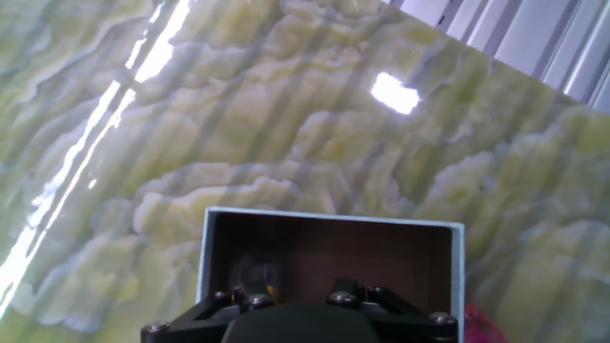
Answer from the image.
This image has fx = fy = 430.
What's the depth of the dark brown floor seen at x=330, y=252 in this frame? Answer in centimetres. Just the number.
30.5
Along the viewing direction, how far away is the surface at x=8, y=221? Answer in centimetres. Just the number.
31.9
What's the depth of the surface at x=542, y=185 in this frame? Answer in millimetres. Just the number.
308
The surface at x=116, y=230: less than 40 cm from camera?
Yes.
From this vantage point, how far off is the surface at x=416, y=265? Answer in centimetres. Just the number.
30.3
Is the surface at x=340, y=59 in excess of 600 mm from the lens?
No.
